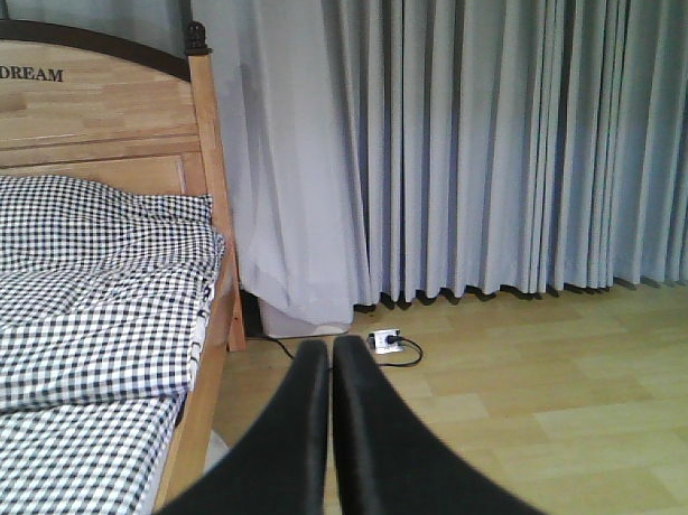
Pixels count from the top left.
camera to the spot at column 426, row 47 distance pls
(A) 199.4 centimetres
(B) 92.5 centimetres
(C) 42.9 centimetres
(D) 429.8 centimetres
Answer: A
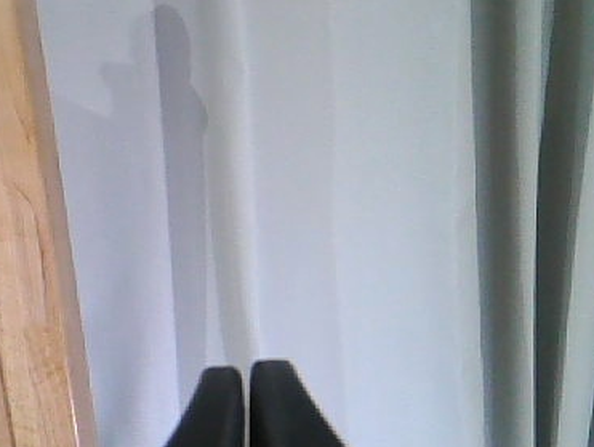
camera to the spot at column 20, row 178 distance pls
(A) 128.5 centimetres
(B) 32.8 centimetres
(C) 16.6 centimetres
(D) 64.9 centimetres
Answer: D
